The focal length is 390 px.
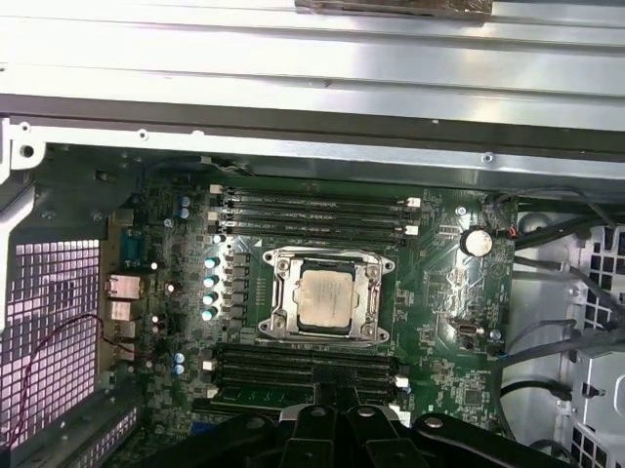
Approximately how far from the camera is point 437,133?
15.3 cm

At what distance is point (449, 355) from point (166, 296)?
0.235 metres

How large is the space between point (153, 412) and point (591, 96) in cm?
36.0

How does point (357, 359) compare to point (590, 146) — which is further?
point (357, 359)

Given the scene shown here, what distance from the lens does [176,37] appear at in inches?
6.18

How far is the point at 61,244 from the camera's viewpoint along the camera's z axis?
0.237 metres

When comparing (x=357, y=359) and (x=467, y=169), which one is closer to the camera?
(x=467, y=169)

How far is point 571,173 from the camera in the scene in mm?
153

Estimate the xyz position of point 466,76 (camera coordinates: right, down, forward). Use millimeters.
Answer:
(62, -65, 153)

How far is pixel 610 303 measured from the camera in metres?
0.279

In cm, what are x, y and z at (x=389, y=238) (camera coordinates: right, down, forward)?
(6.0, 0.0, 30.5)

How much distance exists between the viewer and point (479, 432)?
0.343ft

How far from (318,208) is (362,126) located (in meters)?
0.155

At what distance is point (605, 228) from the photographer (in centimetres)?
29.2

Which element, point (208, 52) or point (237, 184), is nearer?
point (208, 52)

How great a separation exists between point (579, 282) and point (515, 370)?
0.296 ft

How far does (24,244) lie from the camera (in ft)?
0.648

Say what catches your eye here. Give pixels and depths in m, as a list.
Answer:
- coin battery (476,243): 0.298 m
- cpu (326,296): 0.303 m
